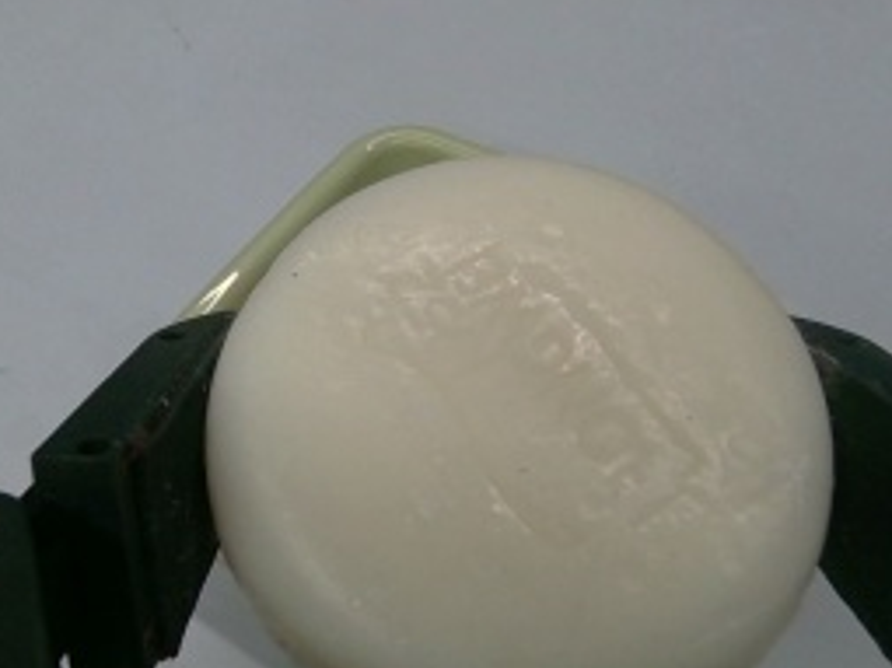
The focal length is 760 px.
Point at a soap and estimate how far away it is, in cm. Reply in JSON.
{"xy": [515, 421], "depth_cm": 7.2}
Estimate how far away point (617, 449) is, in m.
0.071
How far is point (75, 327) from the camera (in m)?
0.223
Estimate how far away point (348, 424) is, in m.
0.073
